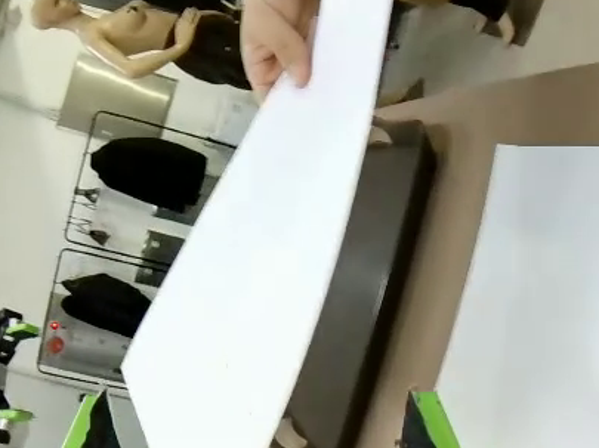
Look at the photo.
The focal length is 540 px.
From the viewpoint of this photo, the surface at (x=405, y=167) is 0.55 metres away.
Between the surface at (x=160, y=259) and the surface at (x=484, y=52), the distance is 3.09 metres.
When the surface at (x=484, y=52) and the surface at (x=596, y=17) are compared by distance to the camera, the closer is the surface at (x=596, y=17).
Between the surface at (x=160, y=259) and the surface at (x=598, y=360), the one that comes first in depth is the surface at (x=598, y=360).
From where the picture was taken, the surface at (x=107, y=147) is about 3.73 metres away.
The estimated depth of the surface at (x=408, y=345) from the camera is 0.47 metres.
